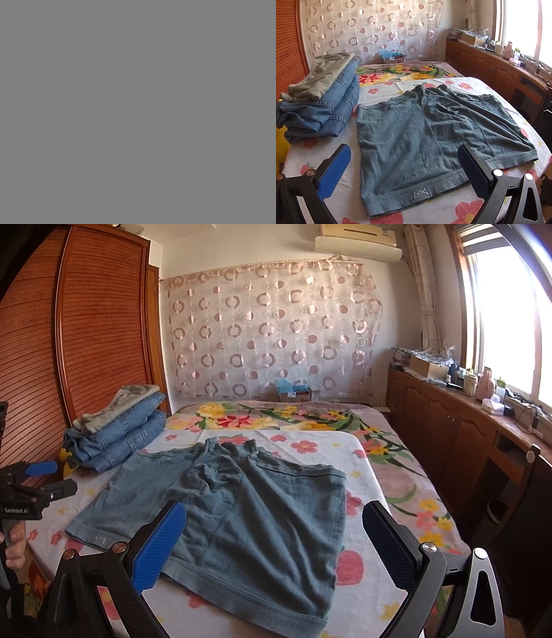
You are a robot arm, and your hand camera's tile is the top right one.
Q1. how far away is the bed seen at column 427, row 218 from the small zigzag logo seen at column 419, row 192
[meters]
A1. I'd say 0.043 meters.

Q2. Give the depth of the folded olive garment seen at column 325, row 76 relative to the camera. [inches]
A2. 8.7 inches, roughly.

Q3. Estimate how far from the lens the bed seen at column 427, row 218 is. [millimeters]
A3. About 134 millimeters.

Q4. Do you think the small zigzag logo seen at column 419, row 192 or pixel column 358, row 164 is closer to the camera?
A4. The small zigzag logo seen at column 419, row 192, by the look of it.

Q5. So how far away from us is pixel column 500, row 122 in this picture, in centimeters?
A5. About 28.6 centimeters.

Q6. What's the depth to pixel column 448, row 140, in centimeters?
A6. I'd estimate 24.5 centimeters.

